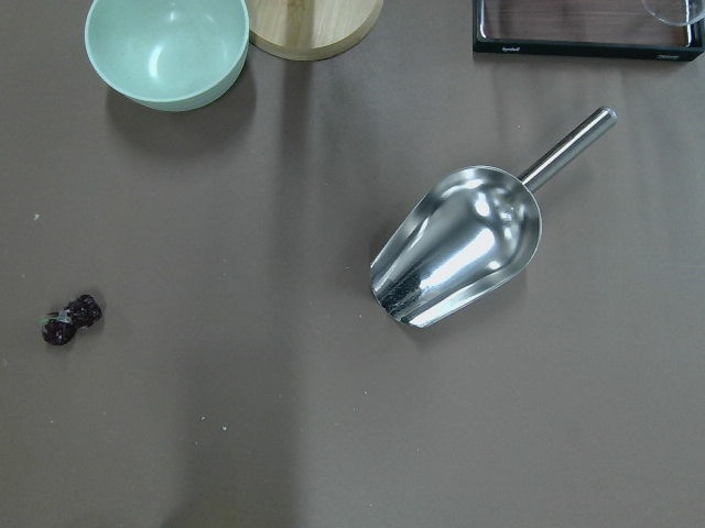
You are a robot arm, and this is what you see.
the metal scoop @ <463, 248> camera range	41.9 cm
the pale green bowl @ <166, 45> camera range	46.6 cm
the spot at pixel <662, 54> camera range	47.3 cm
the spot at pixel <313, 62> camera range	47.5 cm
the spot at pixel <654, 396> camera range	42.2 cm
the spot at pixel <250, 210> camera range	44.7 cm
